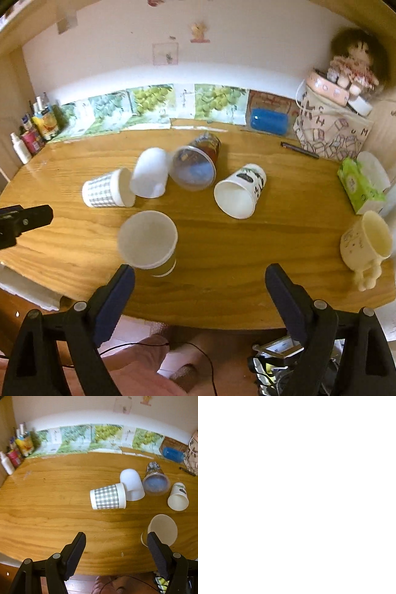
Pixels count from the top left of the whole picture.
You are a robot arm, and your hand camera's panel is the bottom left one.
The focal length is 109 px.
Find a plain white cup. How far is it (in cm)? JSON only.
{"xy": [132, 485], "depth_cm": 29.2}
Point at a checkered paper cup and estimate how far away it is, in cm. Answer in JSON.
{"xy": [108, 496], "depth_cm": 25.9}
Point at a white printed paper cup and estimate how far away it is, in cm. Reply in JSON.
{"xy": [178, 497], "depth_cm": 30.1}
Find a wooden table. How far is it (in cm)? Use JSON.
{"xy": [44, 497], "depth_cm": 29.7}
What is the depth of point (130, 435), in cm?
44.9
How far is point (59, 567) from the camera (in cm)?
6.5
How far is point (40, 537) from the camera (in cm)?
23.9
